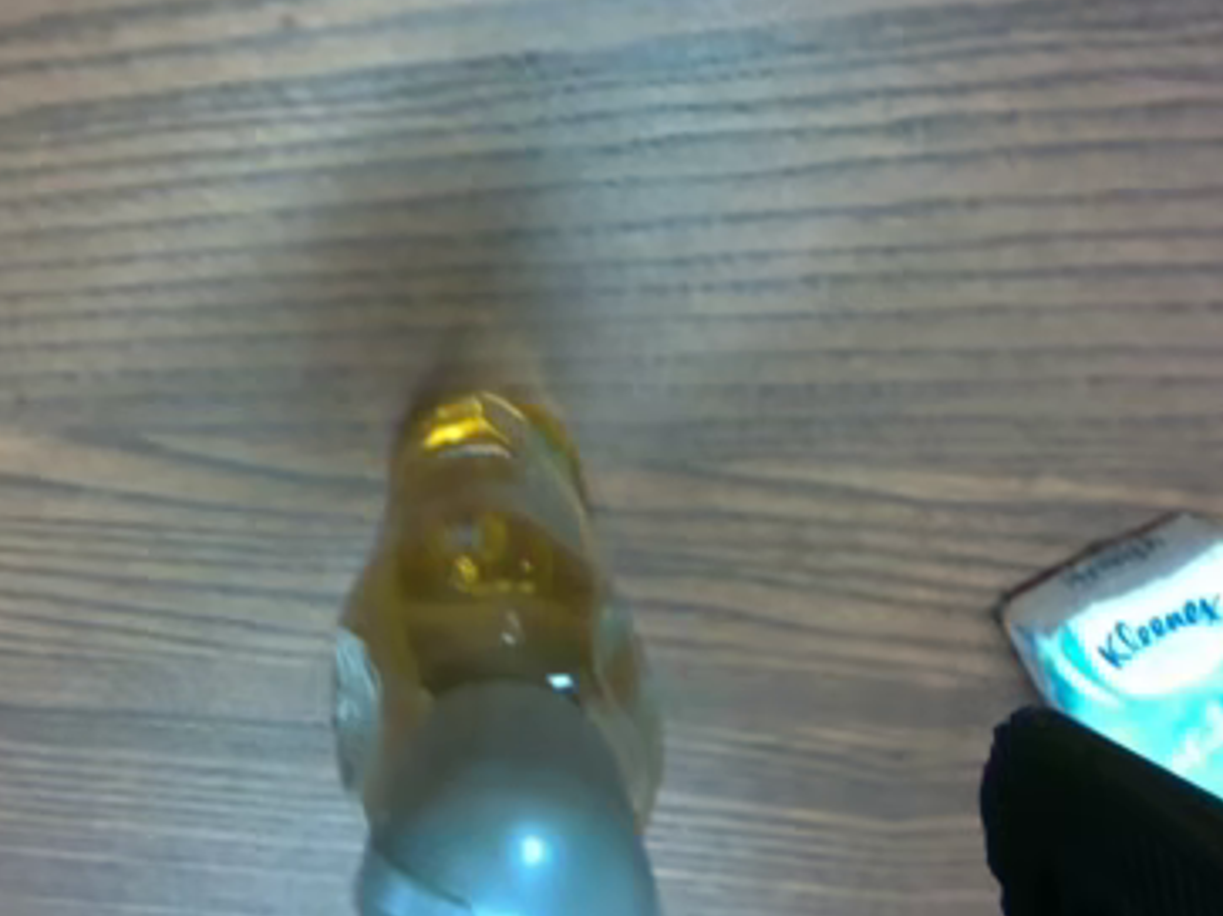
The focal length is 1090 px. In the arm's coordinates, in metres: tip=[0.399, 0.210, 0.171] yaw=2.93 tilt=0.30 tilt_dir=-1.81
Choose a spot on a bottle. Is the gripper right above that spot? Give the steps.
Bottle: pixel (496, 715)
Where the gripper would land: (457, 410)
Gap right in the picture ~ 0.005 m
Gap up in the picture ~ -0.008 m
Picture right, in the arm's axes = (cos(yaw), sin(yaw)) = (cos(2.93), sin(2.93)) = (-0.978, 0.210)
Picture up, in the arm's axes = (-sin(yaw), cos(yaw)) = (-0.210, -0.978)
Move = gap right * picture right + gap up * picture up = 0.005 * (-0.978, 0.210) + (-0.008) * (-0.210, -0.978) = (-0.003, 0.009) m
Target = tip + move = (0.399, 0.210) + (-0.003, 0.009) = (0.396, 0.219) m
Length of the move = sqrt((-0.003)**2 + 0.009**2) = 0.009 m
Lined up (within 0.02 m)? 0.009 < 0.02, so yes
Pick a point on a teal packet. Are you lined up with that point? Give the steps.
Teal packet: pixel (1150, 631)
Where the gripper would land: (457, 410)
Gap right in the picture ~ 0.157 m
Gap up in the picture ~ -0.045 m
Picture right, in the arm's axes = (cos(yaw), sin(yaw)) = (cos(2.93), sin(2.93)) = (-0.978, 0.210)
Picture up, in the arm's axes = (-sin(yaw), cos(yaw)) = (-0.210, -0.978)
Move = gap right * picture right + gap up * picture up = 0.157 * (-0.978, 0.210) + (-0.045) * (-0.210, -0.978) = (-0.144, 0.077) m
Target = tip + move = (0.399, 0.210) + (-0.144, 0.077) = (0.255, 0.287) m
Length of the move = sqrt((-0.144)**2 + 0.077**2) = 0.163 m
Lined up (within 0.02 m)? 0.163 >= 0.02, so no
